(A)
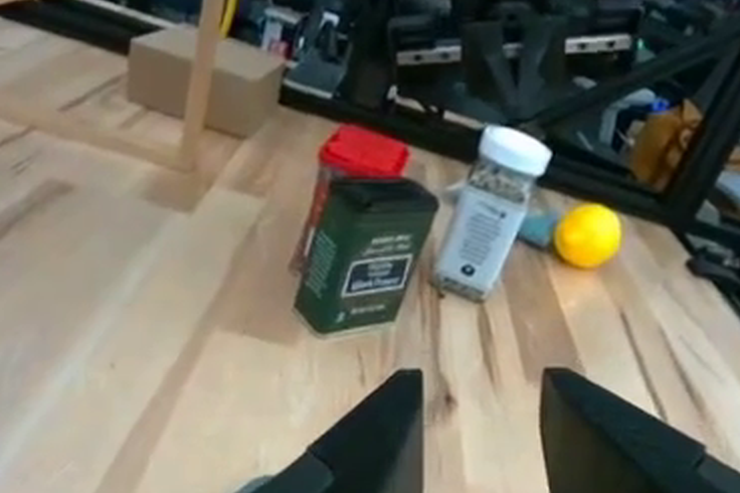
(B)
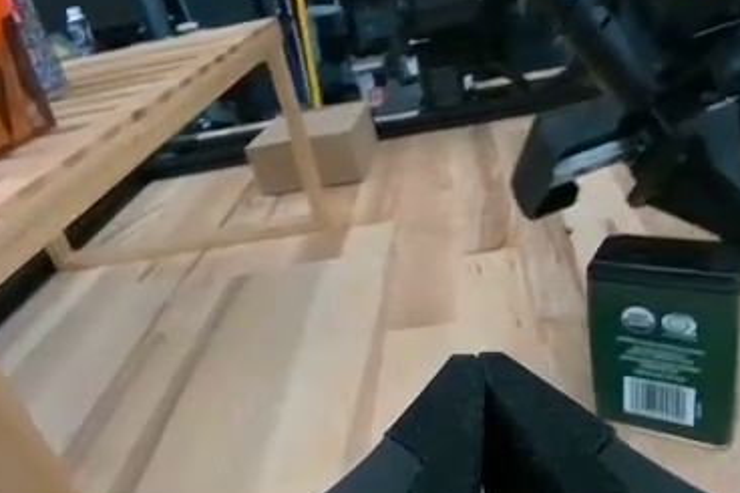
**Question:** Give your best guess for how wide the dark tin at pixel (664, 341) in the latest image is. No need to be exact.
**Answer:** I'd say 59mm.

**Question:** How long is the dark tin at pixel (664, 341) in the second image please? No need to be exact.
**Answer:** That's around 88mm.

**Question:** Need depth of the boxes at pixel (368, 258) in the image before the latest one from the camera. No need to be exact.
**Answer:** The camera is 348mm from the boxes at pixel (368, 258) in the image before the latest one.

